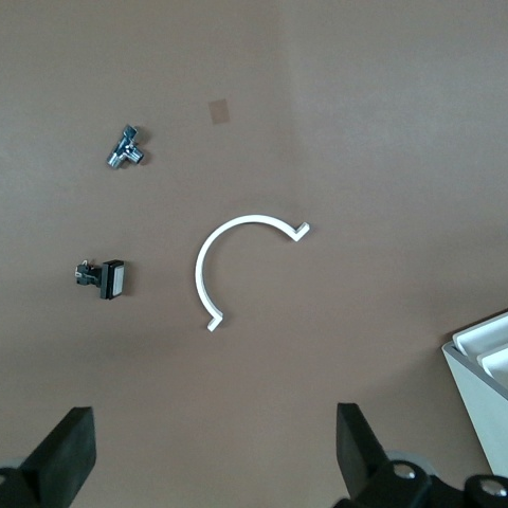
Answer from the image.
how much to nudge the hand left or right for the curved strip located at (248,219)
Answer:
right: 0.6 in
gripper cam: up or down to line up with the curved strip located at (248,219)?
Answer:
up
